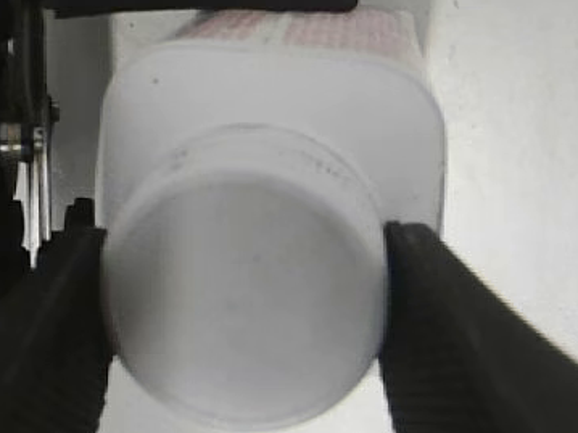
gap between jaw tips and the cap seen at (245, 285)? In millimetres, please. Roughly is fine. Format: JSON
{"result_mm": 24}

